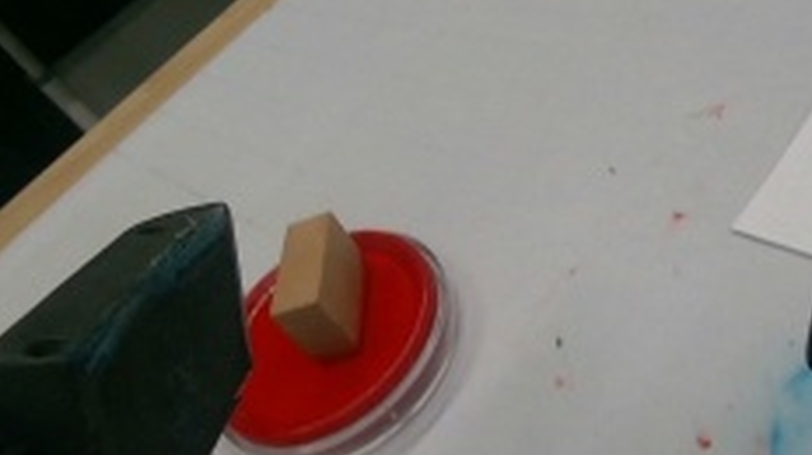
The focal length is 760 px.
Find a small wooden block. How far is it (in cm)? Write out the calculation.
Pixel: (316, 288)
Edges: (312, 355), (324, 215)
Span in pixels = √((324 - 312)² + (355 - 215)²) = 141 px
Real span ≈ 4.0 cm
Depth = focal length · real span / span in pixels = 760 · 4.0 / 141 = 21.6 cm
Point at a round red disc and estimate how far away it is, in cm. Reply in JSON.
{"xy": [306, 397], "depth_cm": 21.0}
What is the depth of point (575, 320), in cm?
20.9
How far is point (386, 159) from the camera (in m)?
0.293
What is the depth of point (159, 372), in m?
0.081
